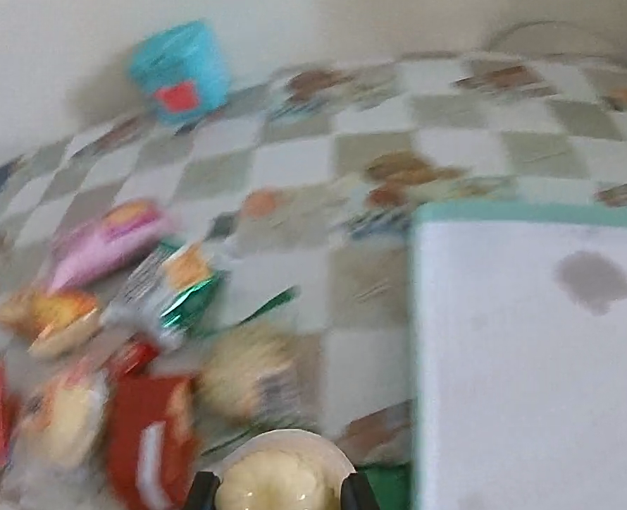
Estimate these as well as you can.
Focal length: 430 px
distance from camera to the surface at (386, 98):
15 inches
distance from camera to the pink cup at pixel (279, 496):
4 inches
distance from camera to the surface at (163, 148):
16 inches
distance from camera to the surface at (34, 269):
14 inches
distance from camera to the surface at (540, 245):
10 inches
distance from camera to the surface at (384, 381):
8 inches
